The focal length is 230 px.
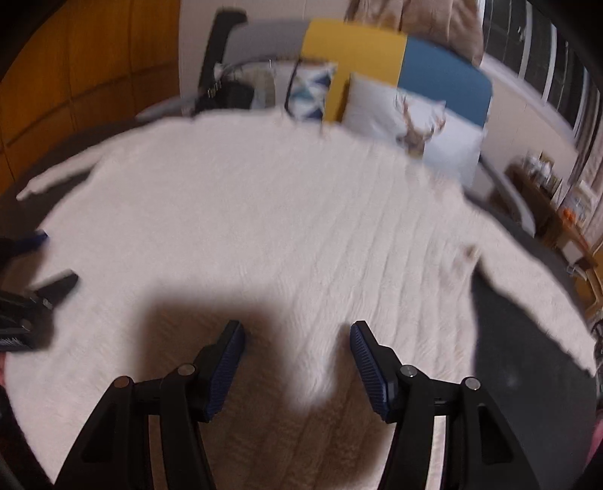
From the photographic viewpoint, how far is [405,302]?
0.15 metres

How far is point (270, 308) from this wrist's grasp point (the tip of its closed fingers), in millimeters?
21

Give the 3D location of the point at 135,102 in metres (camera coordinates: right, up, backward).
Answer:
(-0.877, 0.885, -0.803)

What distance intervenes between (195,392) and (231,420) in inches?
1.61

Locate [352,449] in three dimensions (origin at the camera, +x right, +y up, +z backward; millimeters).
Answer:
(28, -91, -86)

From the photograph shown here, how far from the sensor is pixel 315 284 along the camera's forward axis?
0.494 feet

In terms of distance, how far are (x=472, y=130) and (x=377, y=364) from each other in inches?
34.43

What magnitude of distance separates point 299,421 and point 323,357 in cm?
3.8

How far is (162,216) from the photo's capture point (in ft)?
0.59

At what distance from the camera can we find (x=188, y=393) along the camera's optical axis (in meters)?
0.07

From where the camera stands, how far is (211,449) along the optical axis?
80mm

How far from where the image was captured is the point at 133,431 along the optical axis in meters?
0.04

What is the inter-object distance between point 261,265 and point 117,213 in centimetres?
16.5

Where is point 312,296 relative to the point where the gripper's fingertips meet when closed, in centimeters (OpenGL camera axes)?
(0.9, 1.6, -1.5)

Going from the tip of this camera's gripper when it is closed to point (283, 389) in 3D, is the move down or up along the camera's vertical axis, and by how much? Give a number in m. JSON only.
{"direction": "down", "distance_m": 0.027}

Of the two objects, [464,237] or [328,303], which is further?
[464,237]

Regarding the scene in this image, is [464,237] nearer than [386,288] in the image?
No

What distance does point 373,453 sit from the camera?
84 millimetres

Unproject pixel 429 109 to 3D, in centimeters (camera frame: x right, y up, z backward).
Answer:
(43.7, 51.3, -54.7)

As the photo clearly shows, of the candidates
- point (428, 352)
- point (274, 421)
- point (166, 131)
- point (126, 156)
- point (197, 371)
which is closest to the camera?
point (197, 371)

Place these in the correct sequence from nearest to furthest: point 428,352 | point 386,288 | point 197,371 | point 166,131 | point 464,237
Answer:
point 197,371 → point 428,352 → point 386,288 → point 464,237 → point 166,131

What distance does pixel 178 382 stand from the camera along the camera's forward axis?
0.07 meters

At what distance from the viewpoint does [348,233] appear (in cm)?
18.5

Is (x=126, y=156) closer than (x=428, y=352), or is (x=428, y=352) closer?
(x=428, y=352)

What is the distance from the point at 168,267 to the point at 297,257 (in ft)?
0.30

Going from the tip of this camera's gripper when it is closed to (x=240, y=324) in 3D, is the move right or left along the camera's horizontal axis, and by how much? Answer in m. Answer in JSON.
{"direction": "left", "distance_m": 0.029}

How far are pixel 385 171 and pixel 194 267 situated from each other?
0.831 feet
